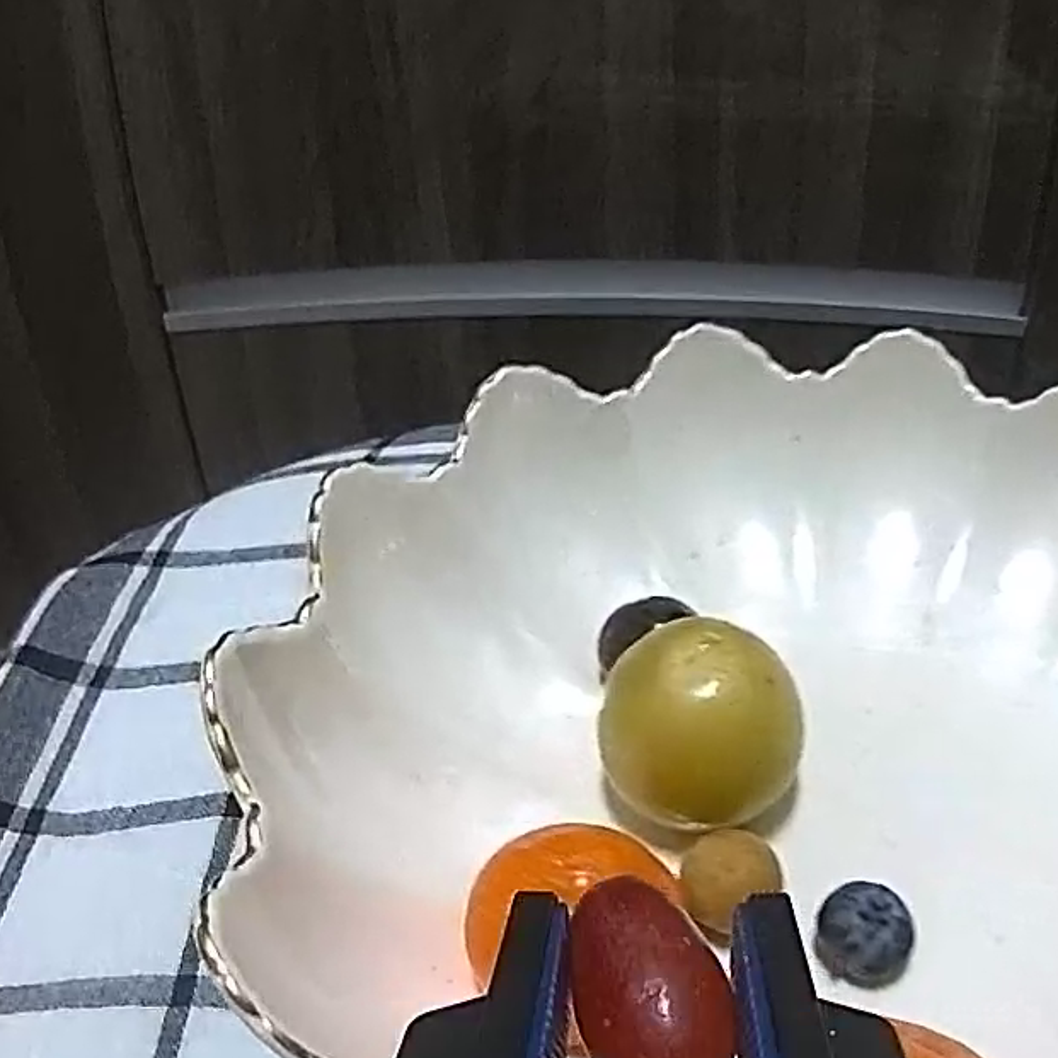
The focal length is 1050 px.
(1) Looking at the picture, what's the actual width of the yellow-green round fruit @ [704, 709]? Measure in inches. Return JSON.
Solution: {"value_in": 1.8}
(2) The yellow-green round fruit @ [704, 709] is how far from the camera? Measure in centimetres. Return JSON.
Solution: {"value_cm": 22.2}
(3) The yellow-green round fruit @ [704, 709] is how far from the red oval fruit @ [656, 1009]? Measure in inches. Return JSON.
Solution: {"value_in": 4.7}
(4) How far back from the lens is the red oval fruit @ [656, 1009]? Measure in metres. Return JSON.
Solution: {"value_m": 0.107}
